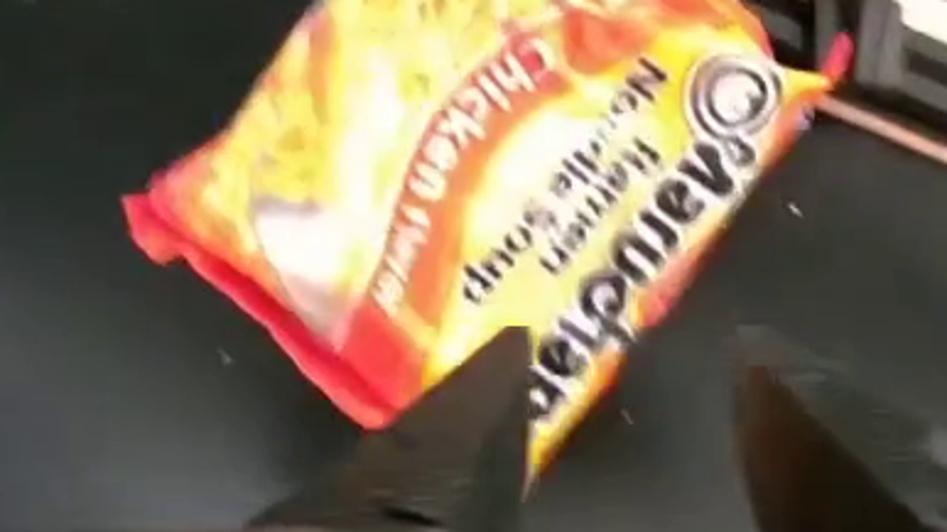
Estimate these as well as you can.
Q1. my fingertips and the orange packet, less than 180 millimetres apart?
A1. Yes

